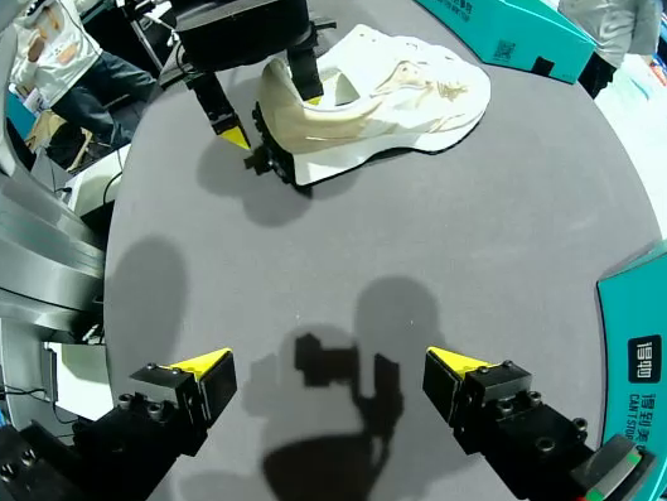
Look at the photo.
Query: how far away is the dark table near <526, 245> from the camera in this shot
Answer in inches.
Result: Around 9.2 inches
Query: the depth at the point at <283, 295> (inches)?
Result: Around 9.2 inches
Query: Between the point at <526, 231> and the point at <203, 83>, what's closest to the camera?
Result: The point at <203, 83>
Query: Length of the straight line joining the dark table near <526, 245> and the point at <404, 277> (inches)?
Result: Around 5.8 inches
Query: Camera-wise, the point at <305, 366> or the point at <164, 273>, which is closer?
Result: The point at <305, 366>
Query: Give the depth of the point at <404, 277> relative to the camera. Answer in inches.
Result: Around 9.2 inches
